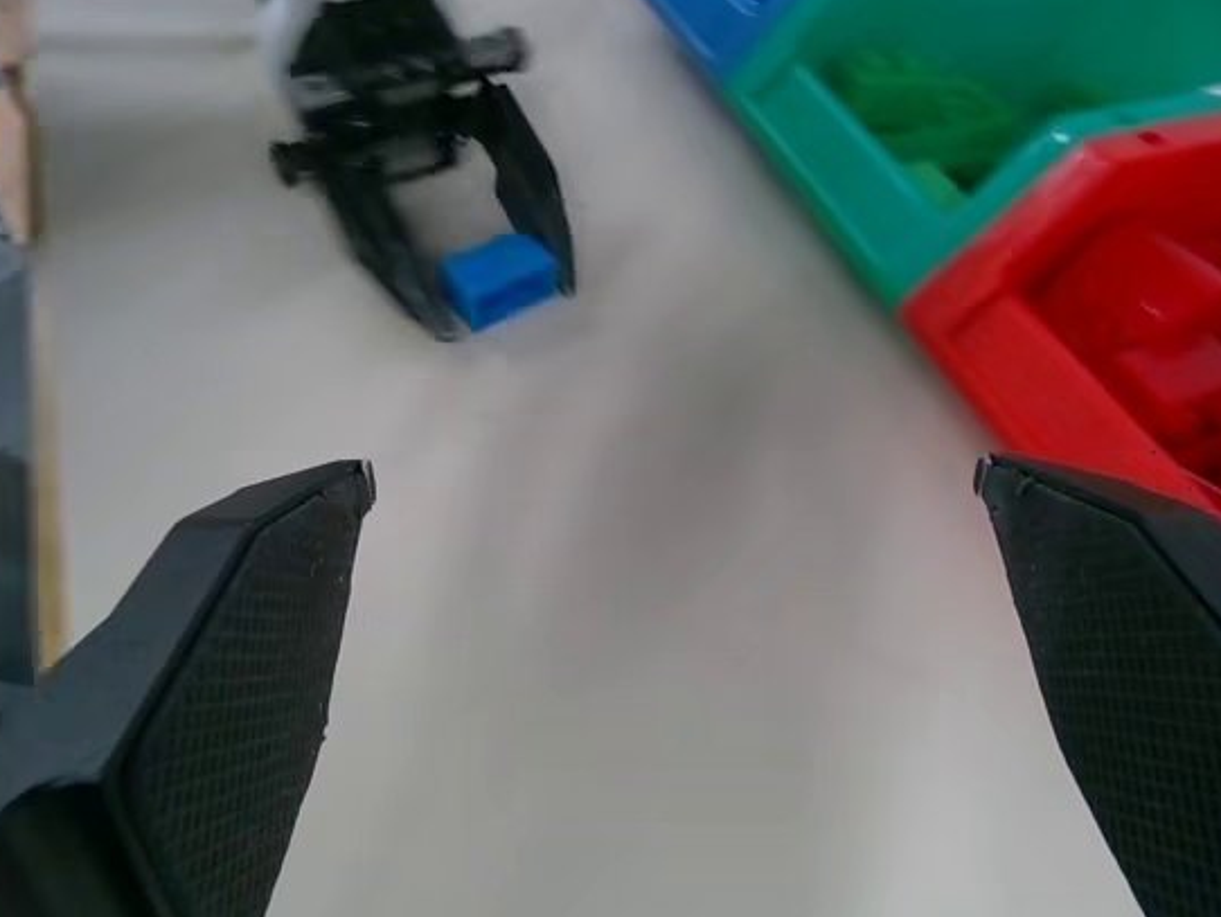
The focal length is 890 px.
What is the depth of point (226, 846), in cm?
6.5
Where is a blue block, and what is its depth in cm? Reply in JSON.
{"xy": [498, 278], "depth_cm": 26.2}
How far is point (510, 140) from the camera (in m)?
0.287
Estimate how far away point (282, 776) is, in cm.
7.6
